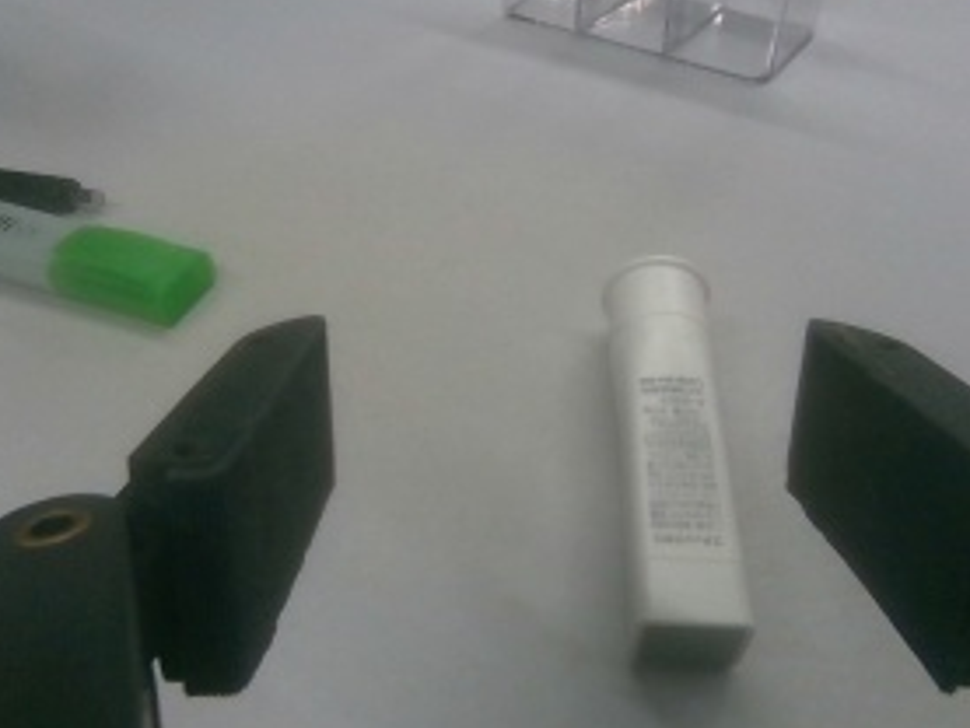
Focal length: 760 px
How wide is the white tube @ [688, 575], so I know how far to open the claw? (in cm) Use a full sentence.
A grasp on the white tube @ [688, 575] requires a jaw opening of about 2.0 cm.
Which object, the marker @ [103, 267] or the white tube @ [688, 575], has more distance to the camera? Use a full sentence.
Between the marker @ [103, 267] and the white tube @ [688, 575], the more distant from the lens is the marker.
